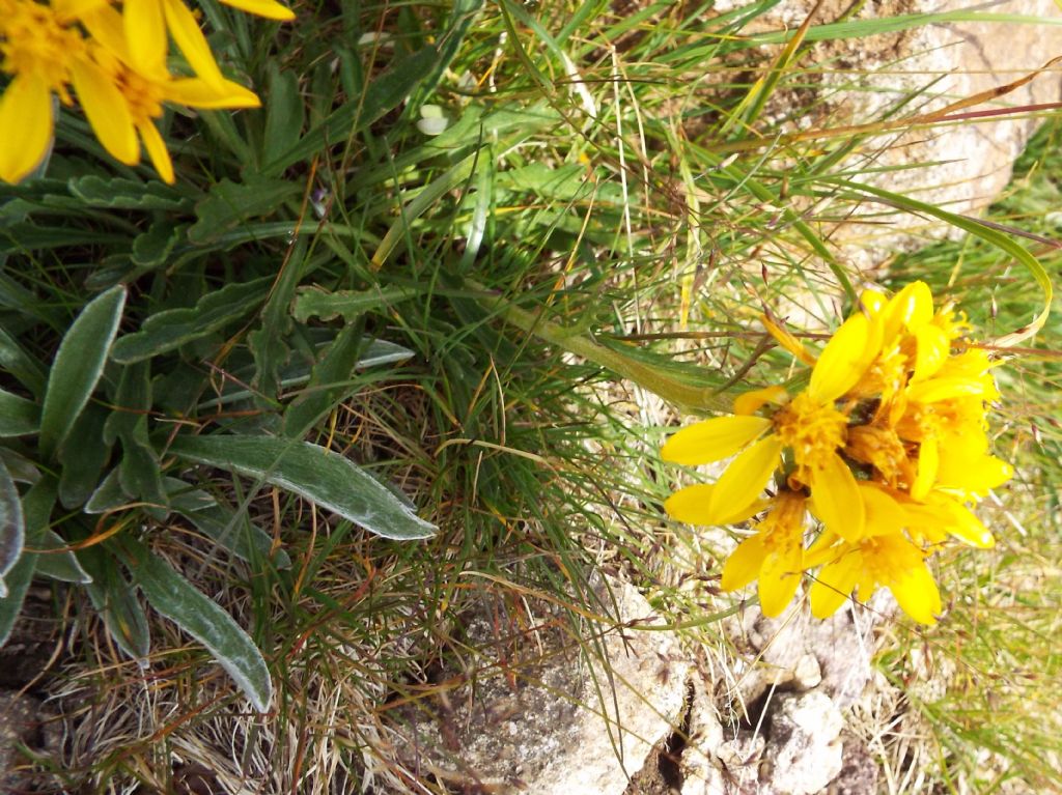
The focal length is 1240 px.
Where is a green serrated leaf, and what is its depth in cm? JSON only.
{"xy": [310, 479], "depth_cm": 21.9}
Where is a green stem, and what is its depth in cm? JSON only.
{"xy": [610, 359], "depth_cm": 20.2}
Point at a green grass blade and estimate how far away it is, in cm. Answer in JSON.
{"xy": [985, 236], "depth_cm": 20.1}
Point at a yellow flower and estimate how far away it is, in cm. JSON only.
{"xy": [790, 435], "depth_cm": 18.0}
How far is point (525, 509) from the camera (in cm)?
26.2
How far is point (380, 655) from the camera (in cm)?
25.1
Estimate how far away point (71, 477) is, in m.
0.218
